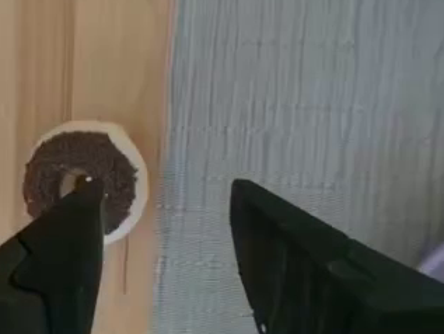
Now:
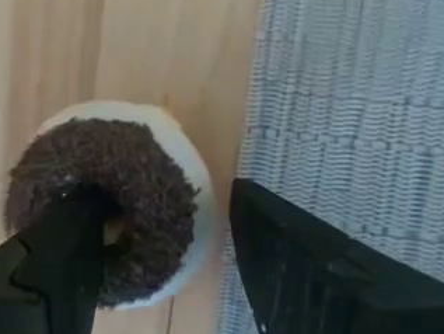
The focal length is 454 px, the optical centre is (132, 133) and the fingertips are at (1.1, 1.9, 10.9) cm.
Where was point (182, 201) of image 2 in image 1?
[128, 175]
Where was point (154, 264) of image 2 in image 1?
[114, 212]
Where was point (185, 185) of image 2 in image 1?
[130, 167]
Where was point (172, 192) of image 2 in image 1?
[122, 170]
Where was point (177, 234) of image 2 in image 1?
[126, 194]
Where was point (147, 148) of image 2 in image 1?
[107, 146]
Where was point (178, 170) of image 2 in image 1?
[125, 158]
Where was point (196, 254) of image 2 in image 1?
[138, 206]
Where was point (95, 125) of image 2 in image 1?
[77, 135]
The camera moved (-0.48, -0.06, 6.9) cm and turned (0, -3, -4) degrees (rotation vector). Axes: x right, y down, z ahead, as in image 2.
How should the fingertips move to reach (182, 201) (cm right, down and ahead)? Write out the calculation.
Match in image 1: (128, 175)
Lens distortion: small
Corrected for the turn = (128, 175) rotated by (0, 3, 4) degrees = (149, 175)
Shift in x = 149 - 182 = -33 px
Pixels from centre = 149 - 132 = 17 px
Depth = (focal length * move right - pixels from centre * move ahead) / shift = (454 * (-0.48) - 17 * 6.9) / (-33) = (-217.92 - 117.3) / (-33) = -335.22 / (-33) = 10.2 cm
Right of the camera = (x - centre x) * depth / focal length = (182 - 132) * 10.2 / 454 = 1.1 cm
Down from the camera = (y - centre y) * depth / focal length = (201 - 133) * 10.2 / 454 = 1.5 cm
From the fingertips = (right, down, depth) - fingertips = (1.1, 1.5, 10.2) - (1.1, 1.9, 10.9) = (0.0, -0.4, -0.7) cm
Between the fingers? yes
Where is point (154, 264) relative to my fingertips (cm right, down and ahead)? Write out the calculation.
Match in image 1: (114, 212)
Lens distortion: small
Corrected for the turn = (114, 212) rotated by (0, 3, 4) degrees = (132, 211)
Shift in y = 211 - 264 = -53 px
Pixels from centre = 211 - 133 = 78 px
Depth = (focal length * move down - pixels from centre * move ahead) / shift = (454 * (-0.06) - 78 * 6.9) / (-53) = (-27.24 - 538.2) / (-53) = -565.44 / (-53) = 10.7 cm
Right of the camera = (x - centre x) * depth / focal length = (154 - 132) * 10.7 / 454 = 0.5 cm
Down from the camera = (y - centre y) * depth / focal length = (264 - 133) * 10.7 / 454 = 3.1 cm
From the fingertips = (right, down, depth) - fingertips = (0.5, 3.1, 10.7) - (1.1, 1.9, 10.9) = (-0.6, 1.2, -0.2) cm
Between the fingers? maybe
